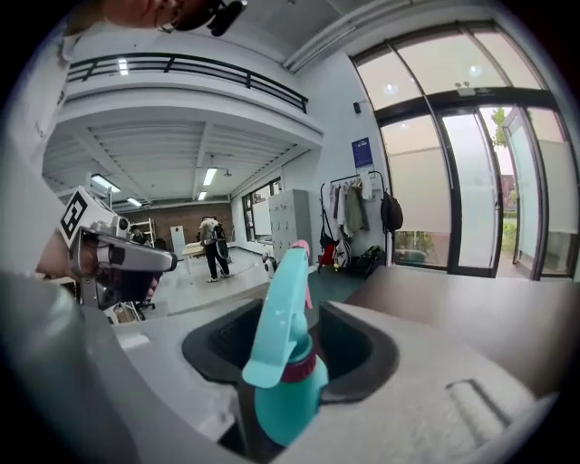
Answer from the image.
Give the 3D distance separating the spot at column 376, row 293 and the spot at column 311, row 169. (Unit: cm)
Best guess: 265.3 cm.
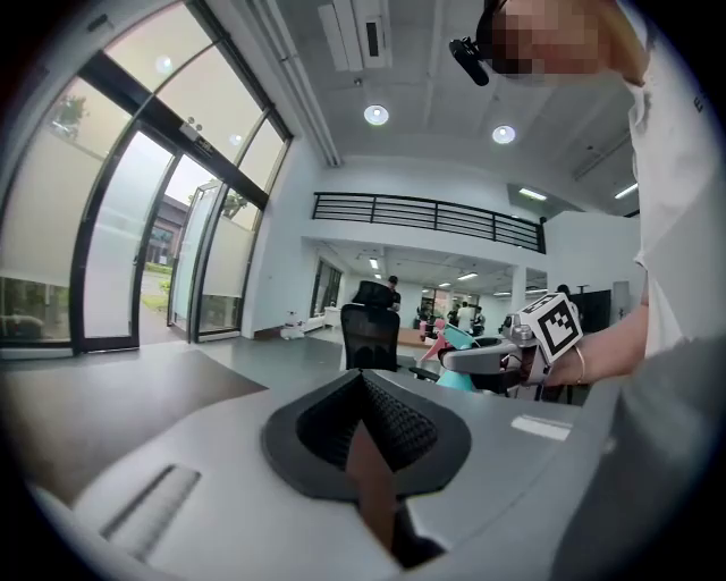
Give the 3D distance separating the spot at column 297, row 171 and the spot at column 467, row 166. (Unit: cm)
Best guess: 415.9 cm.
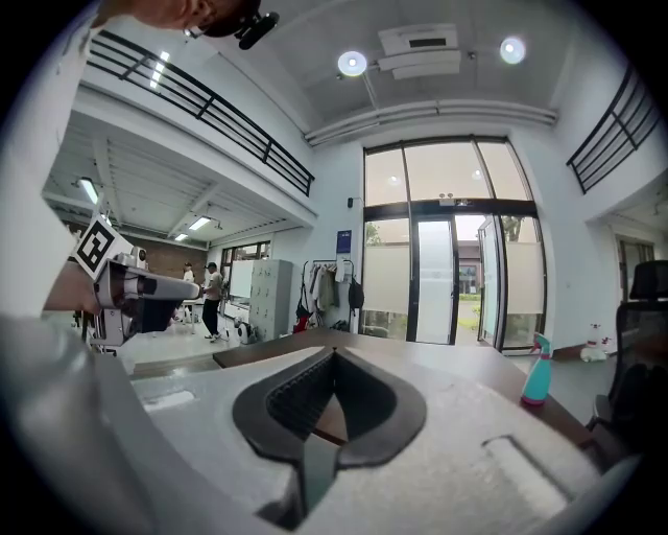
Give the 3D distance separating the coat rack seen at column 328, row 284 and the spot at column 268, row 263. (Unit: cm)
Best guess: 146.9 cm.
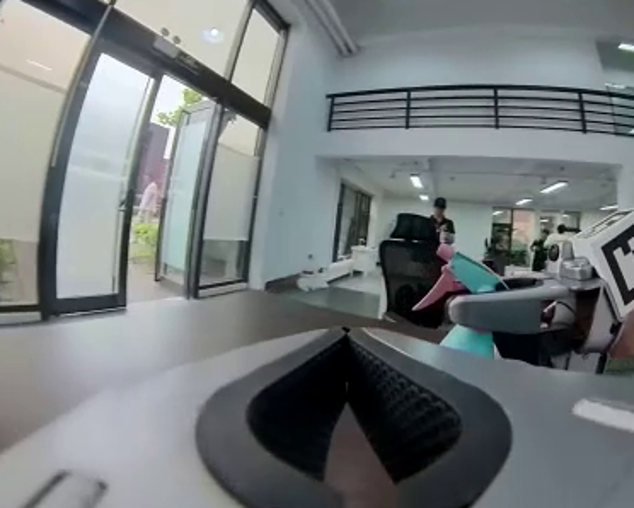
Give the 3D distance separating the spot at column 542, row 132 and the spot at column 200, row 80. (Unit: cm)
Best guess: 472.9 cm.
